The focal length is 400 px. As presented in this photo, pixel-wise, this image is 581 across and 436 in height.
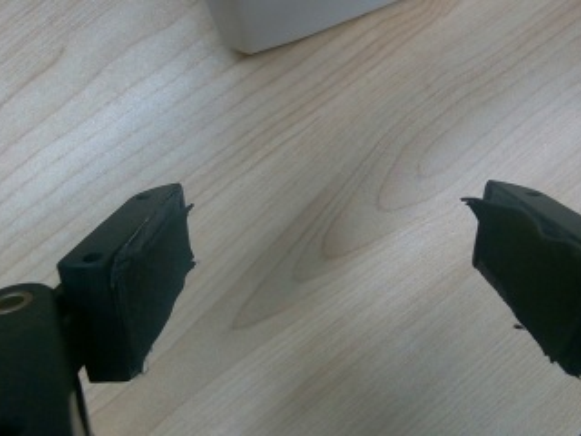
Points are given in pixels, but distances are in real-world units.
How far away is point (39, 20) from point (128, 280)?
0.144 m

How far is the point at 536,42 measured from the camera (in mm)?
166

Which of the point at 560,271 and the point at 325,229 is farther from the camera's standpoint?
the point at 325,229

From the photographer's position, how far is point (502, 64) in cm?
16.5

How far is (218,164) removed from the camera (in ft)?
0.536

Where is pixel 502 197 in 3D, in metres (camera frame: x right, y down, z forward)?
(0.052, -0.005, 0.095)

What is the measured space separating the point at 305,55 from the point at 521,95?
95 millimetres

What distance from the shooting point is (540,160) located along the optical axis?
166 millimetres

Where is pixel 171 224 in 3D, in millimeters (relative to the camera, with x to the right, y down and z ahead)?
(-29, 2, 97)

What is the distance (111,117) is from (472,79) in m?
0.152

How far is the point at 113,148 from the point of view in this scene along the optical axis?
16.2 cm

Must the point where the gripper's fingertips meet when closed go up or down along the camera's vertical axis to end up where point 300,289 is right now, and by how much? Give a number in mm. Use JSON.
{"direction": "down", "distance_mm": 34}

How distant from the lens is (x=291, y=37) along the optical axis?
152mm

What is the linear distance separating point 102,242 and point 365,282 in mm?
112

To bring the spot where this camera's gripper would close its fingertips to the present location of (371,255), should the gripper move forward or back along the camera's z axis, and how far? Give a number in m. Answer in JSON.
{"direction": "forward", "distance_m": 0.057}

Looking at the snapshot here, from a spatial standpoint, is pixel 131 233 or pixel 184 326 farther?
pixel 184 326

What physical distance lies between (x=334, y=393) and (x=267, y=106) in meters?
0.123

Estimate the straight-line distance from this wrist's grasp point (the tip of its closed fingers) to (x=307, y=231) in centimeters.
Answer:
5.8

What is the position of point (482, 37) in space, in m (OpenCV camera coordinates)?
(0.083, -0.078, 0.165)

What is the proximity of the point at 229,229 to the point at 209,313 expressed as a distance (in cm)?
3.5

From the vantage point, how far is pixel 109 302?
2.84 inches

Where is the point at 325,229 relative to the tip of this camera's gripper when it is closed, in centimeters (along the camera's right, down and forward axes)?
(0.6, 0.9, 5.7)

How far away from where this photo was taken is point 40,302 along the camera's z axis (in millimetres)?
71

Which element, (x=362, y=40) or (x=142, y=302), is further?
(x=362, y=40)

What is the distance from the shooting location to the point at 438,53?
165mm
